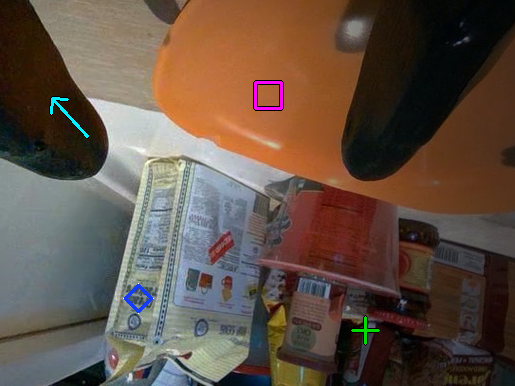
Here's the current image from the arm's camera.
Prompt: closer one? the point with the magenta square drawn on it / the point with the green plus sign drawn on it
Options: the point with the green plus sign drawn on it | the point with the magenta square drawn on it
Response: the point with the magenta square drawn on it

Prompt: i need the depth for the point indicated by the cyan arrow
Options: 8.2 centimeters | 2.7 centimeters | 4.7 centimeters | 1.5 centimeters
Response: 8.2 centimeters

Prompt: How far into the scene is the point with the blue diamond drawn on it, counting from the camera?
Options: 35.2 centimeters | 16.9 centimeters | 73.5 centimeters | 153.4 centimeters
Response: 35.2 centimeters

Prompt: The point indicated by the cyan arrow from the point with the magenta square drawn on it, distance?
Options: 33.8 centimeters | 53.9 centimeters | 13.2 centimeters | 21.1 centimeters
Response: 13.2 centimeters

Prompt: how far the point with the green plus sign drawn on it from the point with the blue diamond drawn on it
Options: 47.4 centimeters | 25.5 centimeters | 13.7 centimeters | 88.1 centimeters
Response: 25.5 centimeters

